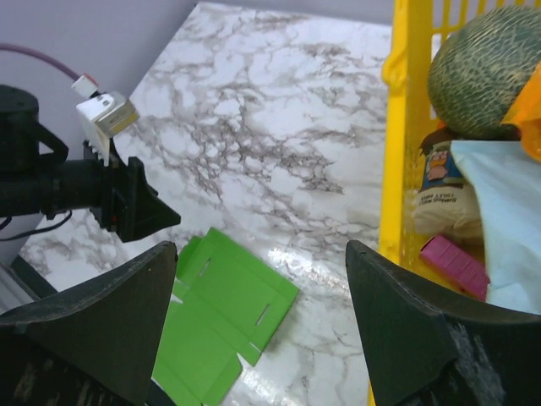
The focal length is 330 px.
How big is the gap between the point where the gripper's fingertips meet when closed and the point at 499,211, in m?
0.211

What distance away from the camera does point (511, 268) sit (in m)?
0.241

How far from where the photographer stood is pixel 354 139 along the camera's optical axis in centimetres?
52.9

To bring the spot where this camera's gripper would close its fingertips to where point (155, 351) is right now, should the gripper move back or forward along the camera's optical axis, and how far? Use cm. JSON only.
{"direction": "back", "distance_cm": 2.7}

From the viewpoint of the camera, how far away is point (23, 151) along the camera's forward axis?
0.294 metres

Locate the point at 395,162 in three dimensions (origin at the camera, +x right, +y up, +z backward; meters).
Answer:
(0.091, 0.031, -0.245)

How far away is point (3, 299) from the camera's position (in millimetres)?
636

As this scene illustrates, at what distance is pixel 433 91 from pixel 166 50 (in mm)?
653

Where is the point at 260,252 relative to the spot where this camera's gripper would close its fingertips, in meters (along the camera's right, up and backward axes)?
(-0.012, -0.053, -0.358)

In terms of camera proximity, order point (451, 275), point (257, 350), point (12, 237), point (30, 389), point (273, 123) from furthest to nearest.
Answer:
point (12, 237) > point (273, 123) > point (257, 350) > point (451, 275) > point (30, 389)

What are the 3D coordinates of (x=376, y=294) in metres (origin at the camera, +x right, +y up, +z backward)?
(0.033, -0.029, -0.105)

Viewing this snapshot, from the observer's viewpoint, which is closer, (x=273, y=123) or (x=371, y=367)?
(x=371, y=367)

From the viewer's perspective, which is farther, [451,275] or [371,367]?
[451,275]

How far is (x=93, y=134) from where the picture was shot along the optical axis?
13.63 inches

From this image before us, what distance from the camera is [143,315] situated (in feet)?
0.365

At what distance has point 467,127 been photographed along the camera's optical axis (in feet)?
1.039

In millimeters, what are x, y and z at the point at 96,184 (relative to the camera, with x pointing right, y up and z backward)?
(-195, 22, -365)

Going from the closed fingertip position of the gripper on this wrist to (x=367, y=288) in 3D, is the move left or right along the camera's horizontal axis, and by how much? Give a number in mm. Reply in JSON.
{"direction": "right", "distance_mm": 39}

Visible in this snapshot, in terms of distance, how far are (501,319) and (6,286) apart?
2.716 ft

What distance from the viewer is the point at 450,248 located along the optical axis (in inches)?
15.10

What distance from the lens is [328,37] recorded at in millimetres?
630

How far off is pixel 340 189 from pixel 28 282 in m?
0.616

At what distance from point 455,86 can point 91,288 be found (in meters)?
0.330

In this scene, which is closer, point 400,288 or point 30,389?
point 30,389

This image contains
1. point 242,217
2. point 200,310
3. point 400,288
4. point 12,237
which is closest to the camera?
point 400,288

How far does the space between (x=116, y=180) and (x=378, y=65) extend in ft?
1.517

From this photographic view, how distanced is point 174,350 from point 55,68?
575mm
